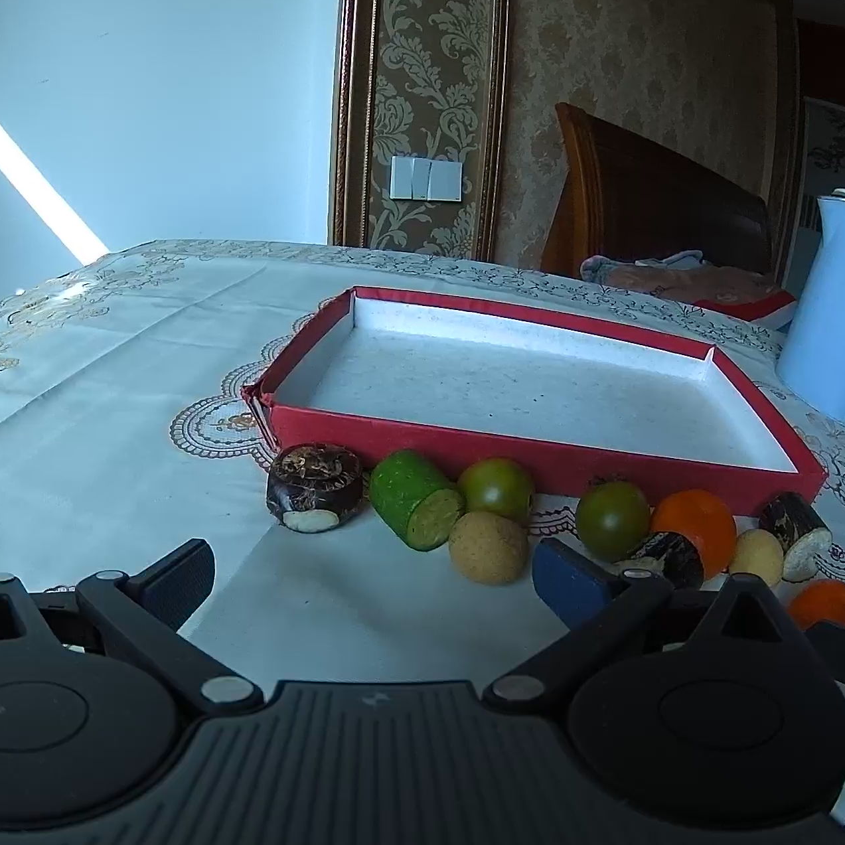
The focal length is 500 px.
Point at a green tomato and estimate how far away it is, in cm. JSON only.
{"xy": [499, 486], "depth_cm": 19.7}
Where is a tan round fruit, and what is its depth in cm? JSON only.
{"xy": [488, 546], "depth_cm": 17.4}
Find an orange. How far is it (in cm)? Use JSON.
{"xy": [695, 514], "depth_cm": 17.5}
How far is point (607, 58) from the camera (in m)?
1.040
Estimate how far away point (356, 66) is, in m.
0.749
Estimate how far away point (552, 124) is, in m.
1.075
